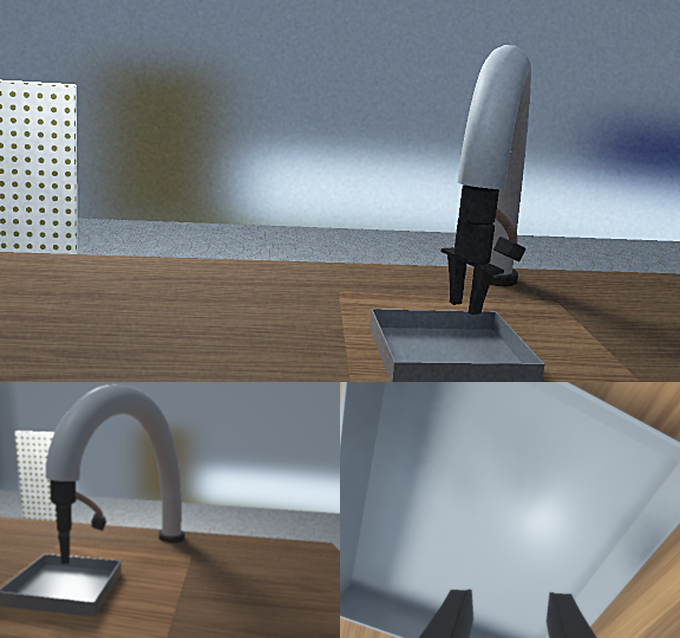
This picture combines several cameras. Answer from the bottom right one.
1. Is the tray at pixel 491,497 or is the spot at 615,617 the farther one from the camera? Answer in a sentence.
Comparing the spot at 615,617 and the tray at pixel 491,497, the more distant object is the spot at 615,617.
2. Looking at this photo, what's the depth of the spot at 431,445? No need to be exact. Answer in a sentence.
In camera coordinates, the spot at 431,445 has a depth of 14 centimeters.
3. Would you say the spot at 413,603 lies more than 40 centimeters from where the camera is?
No.
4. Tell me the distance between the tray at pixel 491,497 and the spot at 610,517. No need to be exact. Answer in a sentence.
distance from the tray at pixel 491,497 to the spot at 610,517 is roughly 9 centimeters
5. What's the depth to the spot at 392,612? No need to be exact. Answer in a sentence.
The depth of the spot at 392,612 is 18 centimeters.
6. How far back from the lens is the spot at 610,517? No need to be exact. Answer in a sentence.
Along the camera's viewing axis, the spot at 610,517 is 16 centimeters out.
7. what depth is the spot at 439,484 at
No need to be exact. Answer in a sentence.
As far as I can tell, the spot at 439,484 is 15 centimeters from the camera.
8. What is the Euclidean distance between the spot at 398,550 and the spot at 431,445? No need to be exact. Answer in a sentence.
The distance of the spot at 398,550 from the spot at 431,445 is about 9 centimeters.
